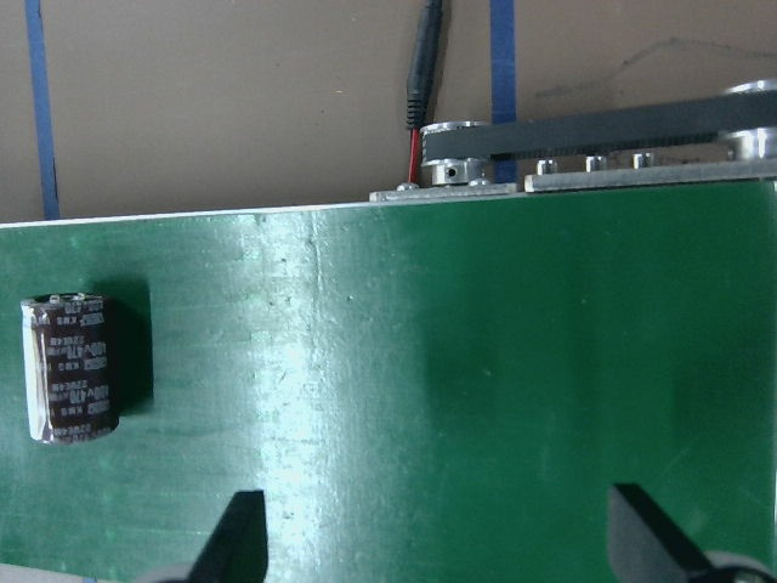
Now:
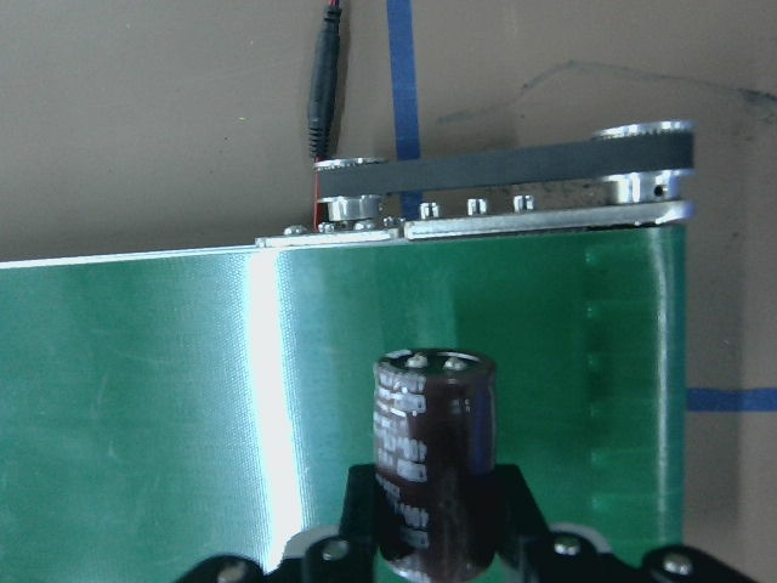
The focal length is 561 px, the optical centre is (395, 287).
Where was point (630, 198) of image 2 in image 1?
[755, 154]
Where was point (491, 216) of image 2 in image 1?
[615, 170]
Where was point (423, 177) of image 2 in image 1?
[540, 137]
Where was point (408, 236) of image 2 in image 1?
[529, 189]
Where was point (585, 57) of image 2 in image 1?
[687, 35]
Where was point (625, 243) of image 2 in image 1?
[753, 196]
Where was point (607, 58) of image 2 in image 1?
[709, 37]
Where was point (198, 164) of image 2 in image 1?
[292, 136]
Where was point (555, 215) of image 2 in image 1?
[682, 169]
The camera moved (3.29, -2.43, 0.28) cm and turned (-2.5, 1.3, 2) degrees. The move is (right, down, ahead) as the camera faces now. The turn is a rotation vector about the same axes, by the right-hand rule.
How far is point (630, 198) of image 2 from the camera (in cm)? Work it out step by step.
Same point in image 1: (755, 154)
Lens distortion: small
With the camera's turn undone = (755, 154) rotated by (2.5, -1.3, -2) degrees = (736, 118)
Disparity in x = 736 - 630 = 106 px
Pixels from centre = 736 - 395 = 341 px
Depth = (focal length × move right - pixels from centre × move ahead) / disparity = (561 × 3.29 - 341 × 0.28) / 106 = (1845.69 - 95.48) / 106 = 1750.21 / 106 = 16.5 cm
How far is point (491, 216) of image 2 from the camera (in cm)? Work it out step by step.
Same point in image 1: (615, 170)
Lens distortion: small
With the camera's turn undone = (615, 170) rotated by (2.5, -1.3, -2) degrees = (598, 138)
Disparity in x = 598 - 491 = 107 px
Pixels from centre = 598 - 395 = 203 px
Depth = (focal length × move right - pixels from centre × move ahead) / disparity = (561 × 3.29 - 203 × 0.28) / 107 = (1845.69 - 56.84) / 107 = 1788.85 / 107 = 16.7 cm
